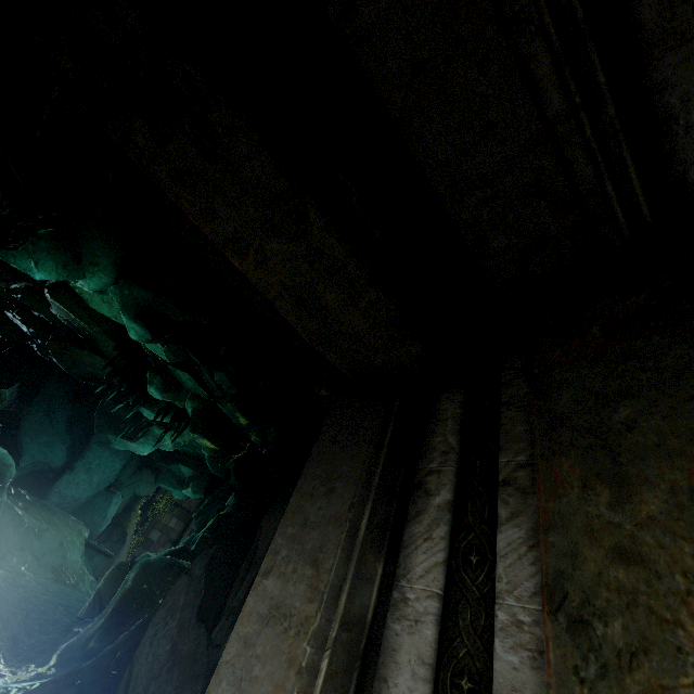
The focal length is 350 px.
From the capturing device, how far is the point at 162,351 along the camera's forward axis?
13.4 metres

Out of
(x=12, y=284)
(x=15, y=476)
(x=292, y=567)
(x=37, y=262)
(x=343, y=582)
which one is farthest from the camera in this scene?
(x=15, y=476)

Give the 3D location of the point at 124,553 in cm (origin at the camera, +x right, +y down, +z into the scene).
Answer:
(-1714, 1589, 2669)

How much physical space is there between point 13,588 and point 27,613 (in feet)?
4.80

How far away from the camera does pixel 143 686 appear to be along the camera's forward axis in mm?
4039

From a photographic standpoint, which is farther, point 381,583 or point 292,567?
point 292,567

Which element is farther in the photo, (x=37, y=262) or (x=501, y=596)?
(x=37, y=262)

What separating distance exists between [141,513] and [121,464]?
31.4 ft

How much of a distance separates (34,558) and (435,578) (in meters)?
22.1

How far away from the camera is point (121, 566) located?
12.7 m

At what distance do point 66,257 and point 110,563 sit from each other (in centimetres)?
2555

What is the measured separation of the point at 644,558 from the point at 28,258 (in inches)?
462

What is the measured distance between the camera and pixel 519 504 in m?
1.23

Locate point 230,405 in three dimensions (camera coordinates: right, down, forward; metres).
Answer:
(-4.41, 2.19, 13.12)

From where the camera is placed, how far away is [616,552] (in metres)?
0.80

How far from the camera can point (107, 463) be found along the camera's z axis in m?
22.5

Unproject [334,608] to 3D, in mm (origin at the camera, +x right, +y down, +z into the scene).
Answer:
(-48, 1007, 1334)

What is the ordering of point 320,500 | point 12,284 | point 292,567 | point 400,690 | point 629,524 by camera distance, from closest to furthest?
1. point 629,524
2. point 400,690
3. point 292,567
4. point 320,500
5. point 12,284

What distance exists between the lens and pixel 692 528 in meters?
0.74

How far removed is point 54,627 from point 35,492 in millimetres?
12837

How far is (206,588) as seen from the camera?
184 inches

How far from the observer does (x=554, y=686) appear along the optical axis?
713mm

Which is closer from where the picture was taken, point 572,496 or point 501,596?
point 572,496
